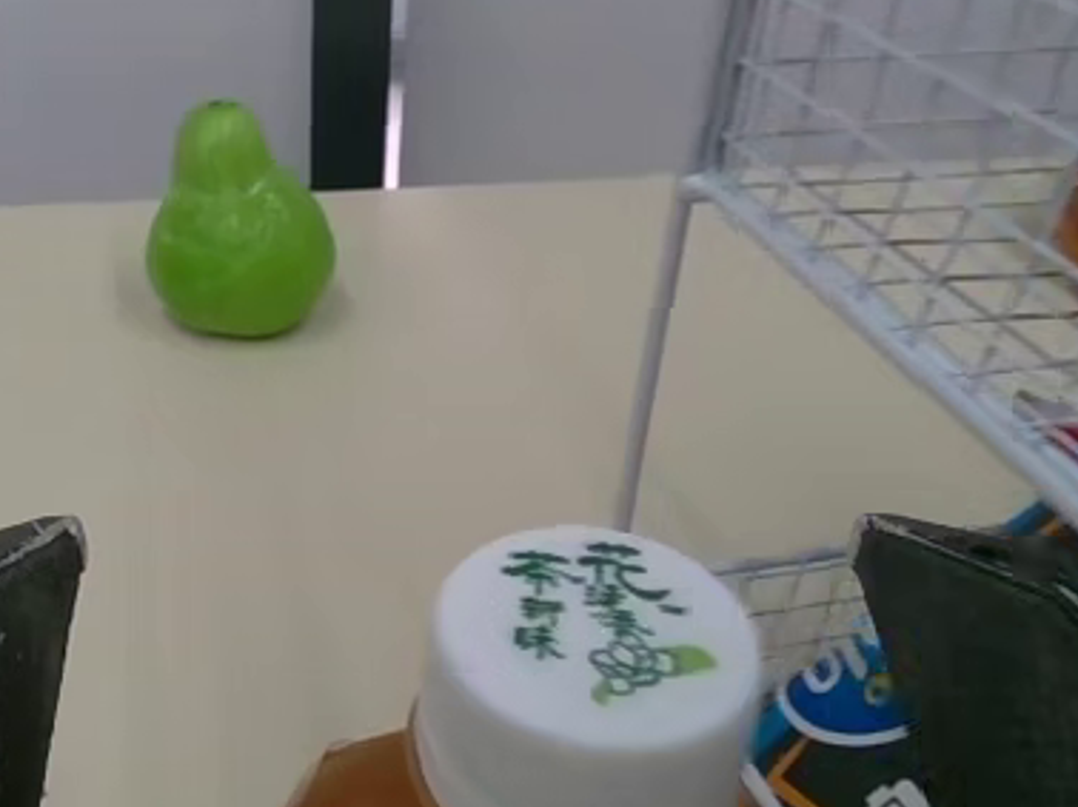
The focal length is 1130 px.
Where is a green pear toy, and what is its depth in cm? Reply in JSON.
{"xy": [238, 246], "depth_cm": 42.0}
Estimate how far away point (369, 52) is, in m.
0.696
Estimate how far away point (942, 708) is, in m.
0.088
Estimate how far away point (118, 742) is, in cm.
27.5
